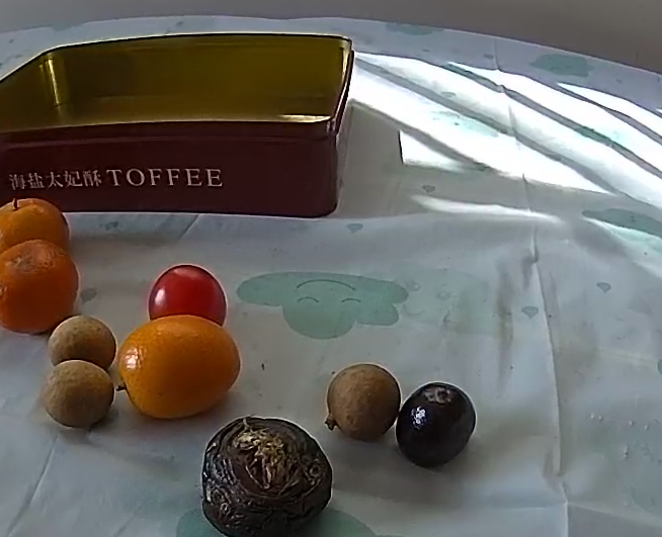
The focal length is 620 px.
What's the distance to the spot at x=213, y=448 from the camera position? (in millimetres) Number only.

174

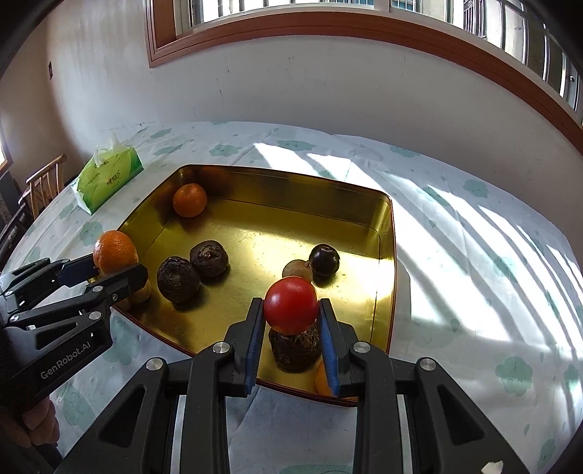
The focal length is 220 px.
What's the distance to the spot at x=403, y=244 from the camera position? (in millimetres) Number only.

218

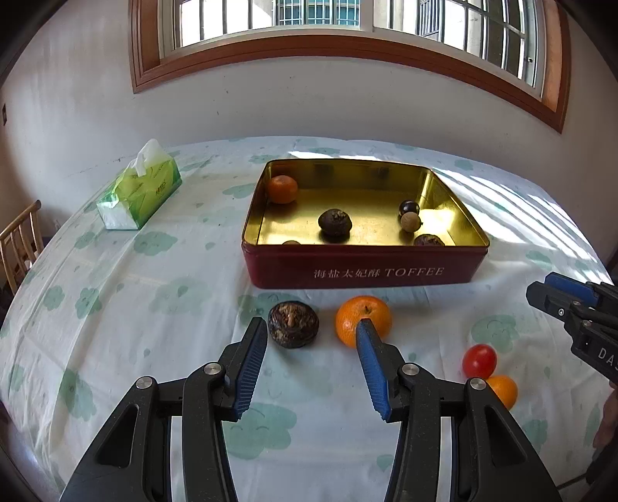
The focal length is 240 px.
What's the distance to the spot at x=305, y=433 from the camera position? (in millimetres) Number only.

127

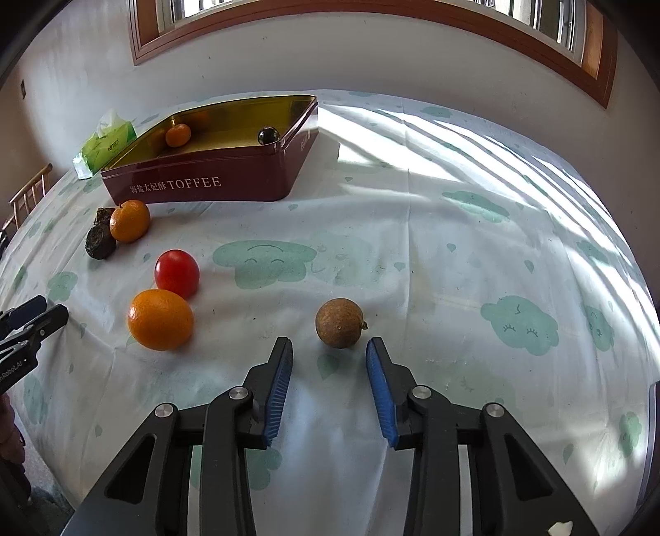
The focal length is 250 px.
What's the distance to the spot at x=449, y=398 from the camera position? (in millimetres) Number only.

111

